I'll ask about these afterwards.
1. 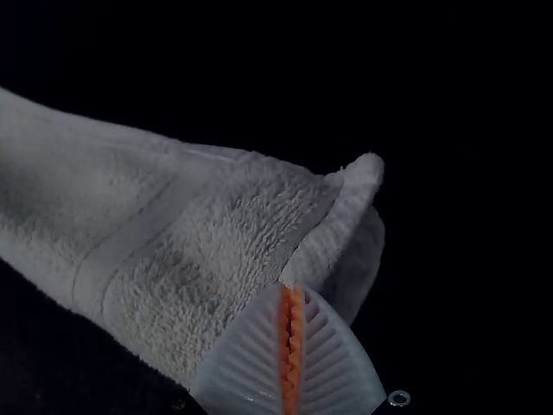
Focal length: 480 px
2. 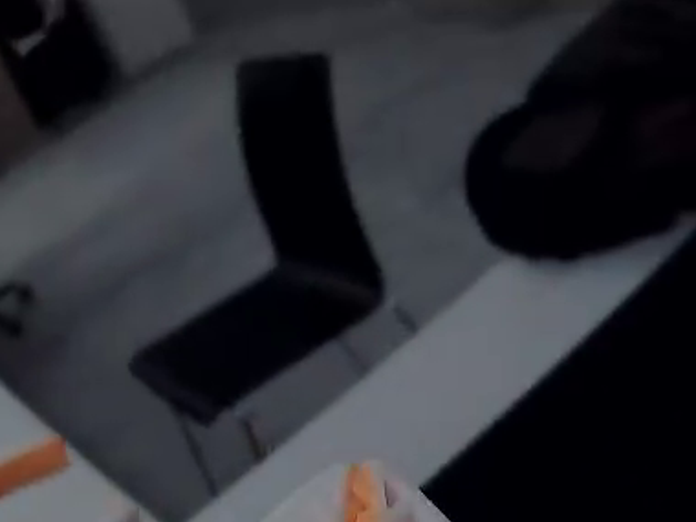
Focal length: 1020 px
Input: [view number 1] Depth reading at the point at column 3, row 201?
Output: 167 mm
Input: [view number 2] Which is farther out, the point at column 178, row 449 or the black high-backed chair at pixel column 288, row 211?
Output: The point at column 178, row 449
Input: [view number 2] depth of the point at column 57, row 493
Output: 1020 mm
